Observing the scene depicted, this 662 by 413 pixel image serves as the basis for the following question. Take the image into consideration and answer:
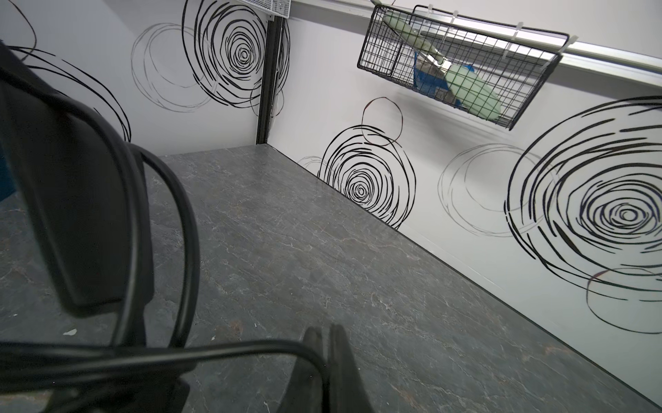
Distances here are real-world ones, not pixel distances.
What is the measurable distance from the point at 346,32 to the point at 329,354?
0.72 meters

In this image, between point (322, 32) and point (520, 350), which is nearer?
point (520, 350)

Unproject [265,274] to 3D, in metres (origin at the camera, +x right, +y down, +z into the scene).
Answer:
(-0.098, 0.110, 0.388)

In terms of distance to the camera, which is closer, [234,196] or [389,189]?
[234,196]

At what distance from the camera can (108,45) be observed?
0.48 metres

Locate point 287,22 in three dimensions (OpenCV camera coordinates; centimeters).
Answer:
(-11.1, -53.4, 72.1)

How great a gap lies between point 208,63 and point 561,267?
93.7 cm

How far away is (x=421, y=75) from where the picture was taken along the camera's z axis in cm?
42.8

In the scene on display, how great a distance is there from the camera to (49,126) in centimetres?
9.5

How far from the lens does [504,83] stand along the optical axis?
42.1 centimetres

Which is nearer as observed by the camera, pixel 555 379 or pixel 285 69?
pixel 555 379

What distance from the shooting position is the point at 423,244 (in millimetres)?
614

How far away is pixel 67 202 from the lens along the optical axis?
8.4 cm

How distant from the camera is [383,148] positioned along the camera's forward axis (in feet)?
2.06

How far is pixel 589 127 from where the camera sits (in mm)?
390

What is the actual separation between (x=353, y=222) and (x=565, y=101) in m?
0.44

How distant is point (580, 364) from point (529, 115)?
17.17 inches
